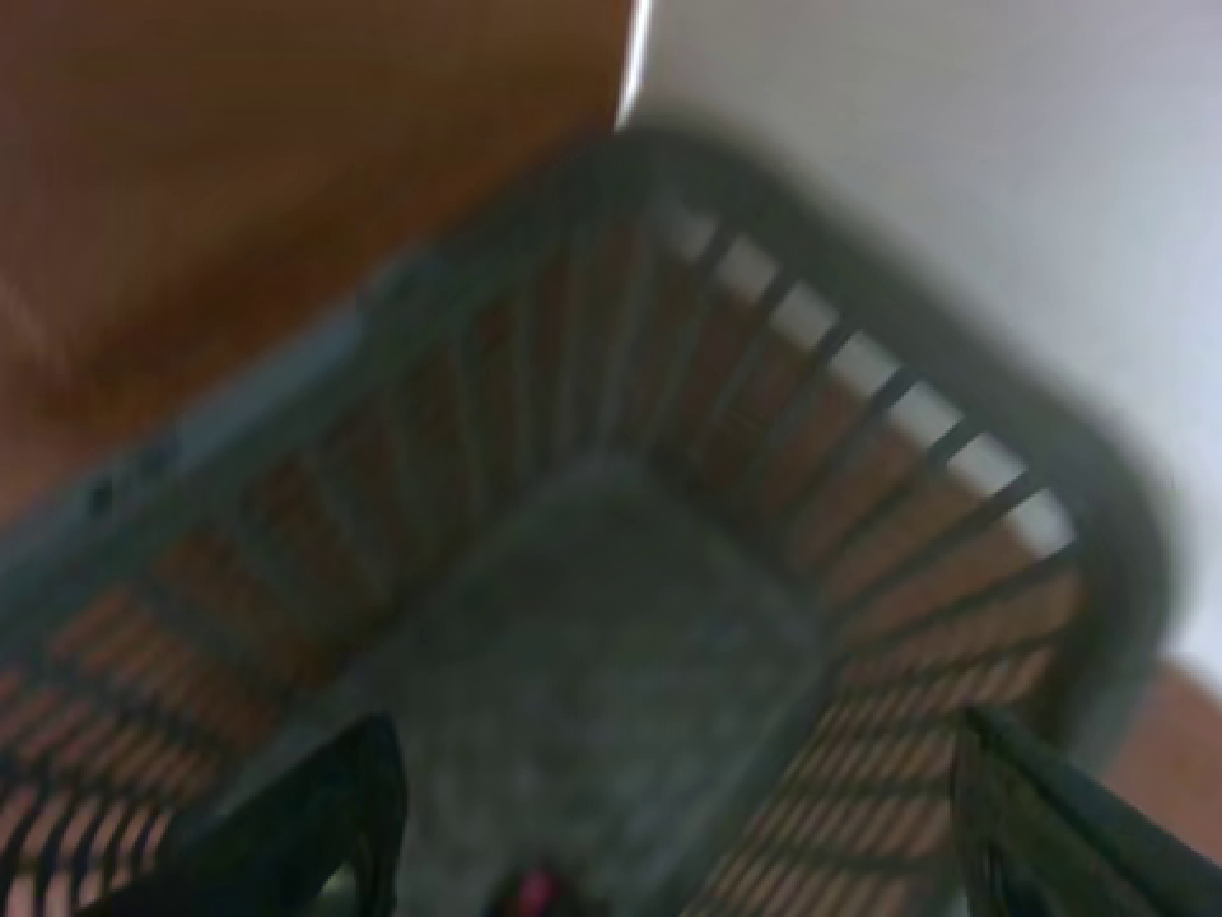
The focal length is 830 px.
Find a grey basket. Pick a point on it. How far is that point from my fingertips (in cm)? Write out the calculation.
Where the fingertips would meet: at (676, 753), depth ≈ 9.5 cm
Grey basket: at (640, 403), depth ≈ 50.9 cm
Forward = object depth − fingertip depth = 50.9 − 9.5 = 41.4 cm
Right of the fingertips ≈ -2.7 cm
Down from the fingertips ≈ -6.8 cm
Straight-line distance = √(forward² + right² + down²) = √(41.4² + (-2.7)² + (-6.8)²) = 42.0 cm
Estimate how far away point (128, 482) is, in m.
0.256
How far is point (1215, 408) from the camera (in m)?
0.496
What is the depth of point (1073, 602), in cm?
34.0
